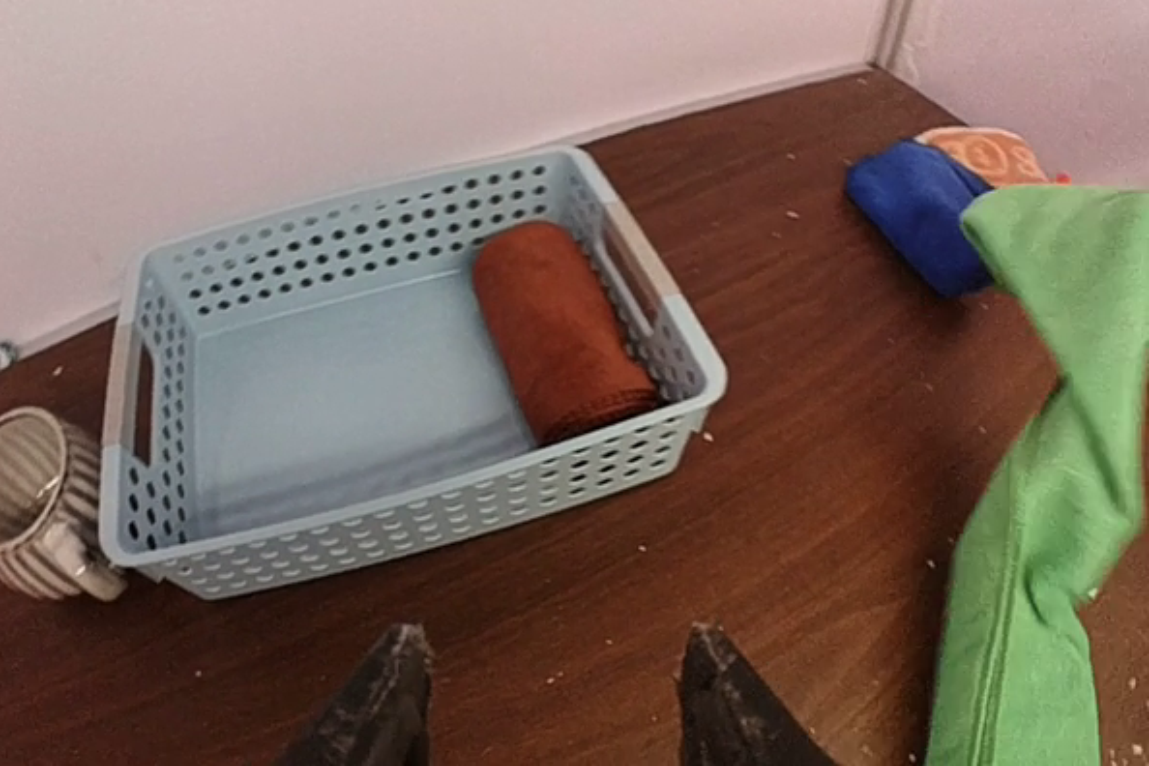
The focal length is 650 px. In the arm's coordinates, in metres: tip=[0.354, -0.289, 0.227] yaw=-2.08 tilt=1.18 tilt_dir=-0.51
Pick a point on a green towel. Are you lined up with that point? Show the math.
Green towel: at (1057, 515)
Going straight down, the gripper lands at: (553, 762)
Offset right in the picture ≈ 0.240 m
Offset up in the picture ≈ 0.071 m
Picture right, in the arm's axes = (cos(yaw), sin(yaw)) = (cos(-2.08), sin(-2.08)) = (-0.487, -0.873)
Picture up, in the arm's axes = (-sin(yaw), cos(yaw)) = (0.873, -0.487)
Move = offset right × picture right + offset up × picture up = 0.240 × (-0.487, -0.873) + 0.071 × (0.873, -0.487) = (-0.055, -0.244) m
Target = tip + move = (0.354, -0.289) + (-0.055, -0.244) = (0.299, -0.533) m
Length of the move = √((-0.055)² + (-0.244)²) = 0.250 m
Lined up (within 0.02 m)? 0.250 ≥ 0.02, so no
